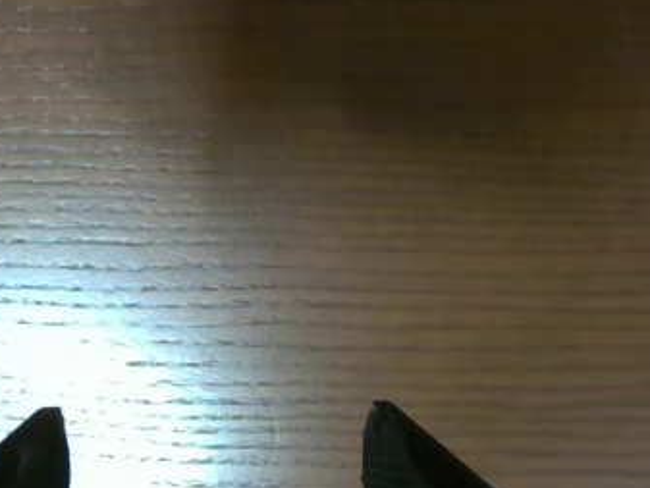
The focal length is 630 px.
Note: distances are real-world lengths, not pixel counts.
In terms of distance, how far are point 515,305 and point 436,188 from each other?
1.55 inches

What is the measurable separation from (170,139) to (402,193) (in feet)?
0.193

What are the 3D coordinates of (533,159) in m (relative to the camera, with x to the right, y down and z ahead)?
(0.050, -0.021, 0.166)

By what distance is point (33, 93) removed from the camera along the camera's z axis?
0.137 metres

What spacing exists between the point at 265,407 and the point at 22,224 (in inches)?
3.15

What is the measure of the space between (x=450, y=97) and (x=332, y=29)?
0.109 feet

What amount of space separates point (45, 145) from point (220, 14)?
0.170 feet

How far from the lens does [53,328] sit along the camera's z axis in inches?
6.01

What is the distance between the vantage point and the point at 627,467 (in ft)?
0.644

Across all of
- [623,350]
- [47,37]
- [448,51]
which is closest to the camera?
[47,37]

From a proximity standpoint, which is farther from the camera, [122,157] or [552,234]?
[552,234]

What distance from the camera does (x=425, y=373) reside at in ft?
0.578

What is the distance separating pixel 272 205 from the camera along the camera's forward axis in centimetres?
15.6

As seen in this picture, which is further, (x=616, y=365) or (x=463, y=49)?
(x=616, y=365)

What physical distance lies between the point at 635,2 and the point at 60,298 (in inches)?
6.16

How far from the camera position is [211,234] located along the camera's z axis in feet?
0.507

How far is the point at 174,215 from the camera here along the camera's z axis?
151 mm

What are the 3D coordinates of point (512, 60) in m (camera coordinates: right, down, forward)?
(0.044, -0.044, 0.159)

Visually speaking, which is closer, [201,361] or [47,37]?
[47,37]

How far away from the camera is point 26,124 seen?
138 mm

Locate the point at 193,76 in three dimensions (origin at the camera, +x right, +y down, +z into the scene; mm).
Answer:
(-31, -40, 144)

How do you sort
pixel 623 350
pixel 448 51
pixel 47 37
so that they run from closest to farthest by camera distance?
pixel 47 37 → pixel 448 51 → pixel 623 350

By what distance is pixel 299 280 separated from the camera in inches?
6.39
